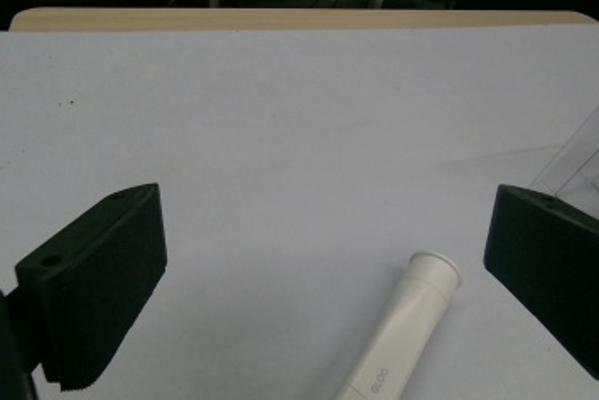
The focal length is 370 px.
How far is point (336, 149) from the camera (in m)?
0.261
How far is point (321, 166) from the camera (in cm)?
24.8
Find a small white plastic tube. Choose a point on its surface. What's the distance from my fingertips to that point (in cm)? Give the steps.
Where the fingertips would meet: at (334, 204), depth ≈ 11.2 cm
Small white plastic tube: at (404, 331), depth ≈ 15.9 cm
Forward = object depth - fingertip depth = 15.9 - 11.2 = 4.7 cm
Right of the fingertips ≈ 3.4 cm
Down from the fingertips ≈ 5.6 cm
Distance = sqrt(forward^2 + right^2 + down^2) = sqrt(4.7^2 + 3.4^2 + 5.6^2) = 8.1 cm
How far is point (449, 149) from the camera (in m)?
0.278
